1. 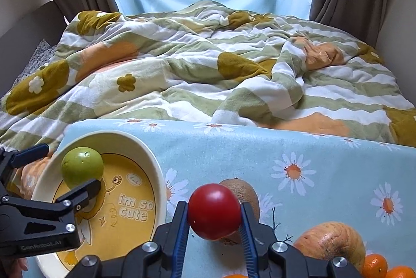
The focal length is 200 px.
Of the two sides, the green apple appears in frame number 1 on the left.
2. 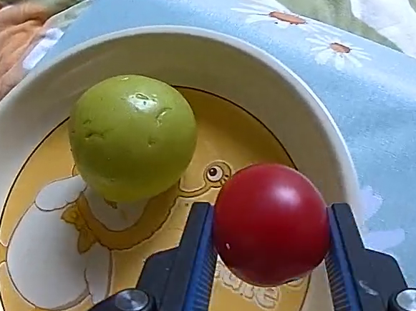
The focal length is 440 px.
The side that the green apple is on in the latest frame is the left.
